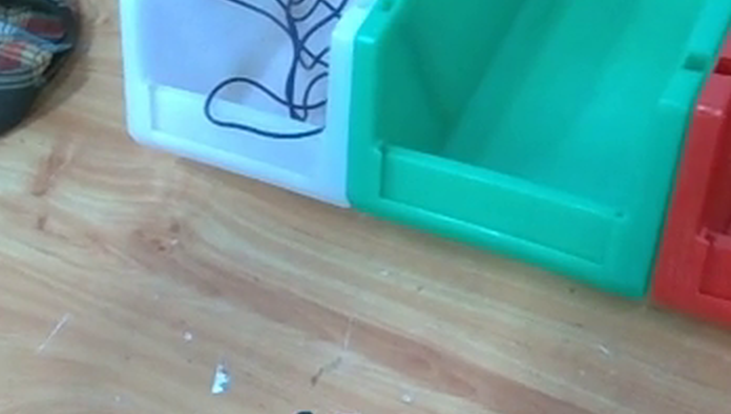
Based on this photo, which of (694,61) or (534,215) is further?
(534,215)

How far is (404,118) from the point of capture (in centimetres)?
35.7

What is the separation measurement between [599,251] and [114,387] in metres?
0.212

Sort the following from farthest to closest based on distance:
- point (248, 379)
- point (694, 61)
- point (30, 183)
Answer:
1. point (30, 183)
2. point (248, 379)
3. point (694, 61)

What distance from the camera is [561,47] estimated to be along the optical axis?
403 mm

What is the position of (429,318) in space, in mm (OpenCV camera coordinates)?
(25, 44, 353)

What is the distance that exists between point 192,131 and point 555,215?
0.546 feet

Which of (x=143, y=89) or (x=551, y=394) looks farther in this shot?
(x=143, y=89)

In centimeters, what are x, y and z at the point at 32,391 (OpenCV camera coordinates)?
(-14.8, 8.3, 39.4)

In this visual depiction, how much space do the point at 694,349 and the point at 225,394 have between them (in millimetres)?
182

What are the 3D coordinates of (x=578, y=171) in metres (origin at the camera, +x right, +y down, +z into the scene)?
(0.085, -0.013, 0.367)

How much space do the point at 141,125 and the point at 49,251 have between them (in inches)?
3.25

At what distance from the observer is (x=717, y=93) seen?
273mm

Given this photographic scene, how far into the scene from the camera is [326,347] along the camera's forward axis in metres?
0.359

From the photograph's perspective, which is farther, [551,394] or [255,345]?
[255,345]

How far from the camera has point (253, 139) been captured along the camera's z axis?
0.376 m

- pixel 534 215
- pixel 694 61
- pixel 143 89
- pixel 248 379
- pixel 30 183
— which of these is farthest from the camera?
pixel 30 183

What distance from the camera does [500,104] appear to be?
0.396 metres

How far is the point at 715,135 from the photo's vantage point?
0.892 feet

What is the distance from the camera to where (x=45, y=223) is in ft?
1.472

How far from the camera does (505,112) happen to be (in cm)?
39.3

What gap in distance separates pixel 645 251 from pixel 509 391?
0.073 meters

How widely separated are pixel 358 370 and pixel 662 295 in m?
0.120
